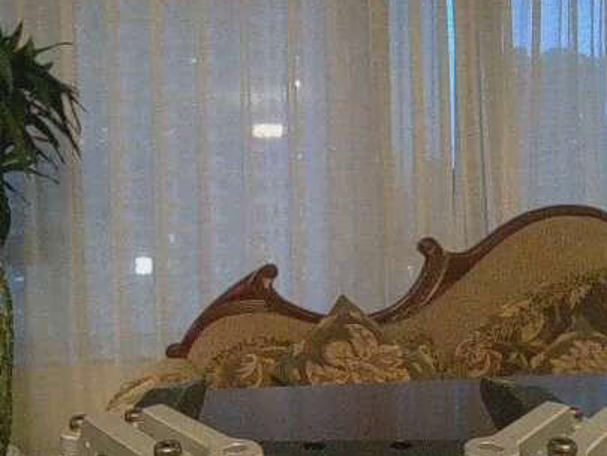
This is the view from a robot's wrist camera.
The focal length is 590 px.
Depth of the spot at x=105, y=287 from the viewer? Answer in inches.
101.8 inches
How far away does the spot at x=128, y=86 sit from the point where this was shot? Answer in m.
2.589 meters
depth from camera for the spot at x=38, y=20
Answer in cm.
254.4 centimeters
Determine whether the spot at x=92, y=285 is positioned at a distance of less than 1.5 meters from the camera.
nope
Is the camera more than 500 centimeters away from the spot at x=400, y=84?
nope
